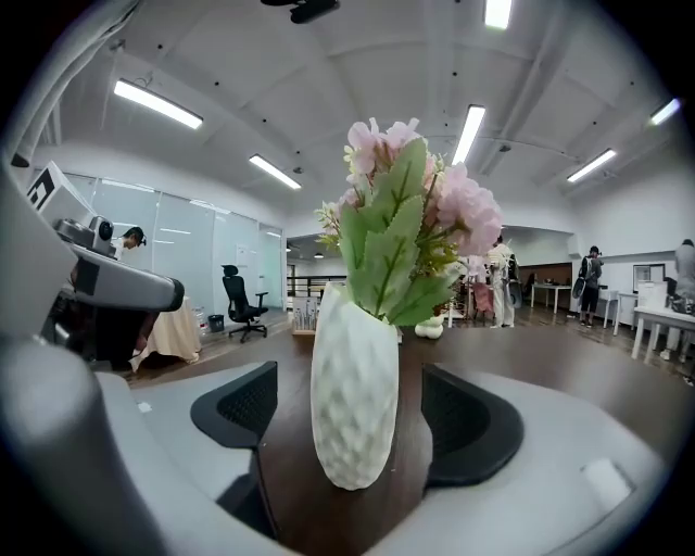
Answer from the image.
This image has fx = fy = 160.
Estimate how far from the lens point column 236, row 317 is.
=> 2.18 meters.
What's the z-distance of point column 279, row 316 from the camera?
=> 3.87 meters.
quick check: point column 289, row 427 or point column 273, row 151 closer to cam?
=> Point column 289, row 427.
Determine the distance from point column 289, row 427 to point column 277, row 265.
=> 4.62 meters.
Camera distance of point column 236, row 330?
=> 2.42 meters.
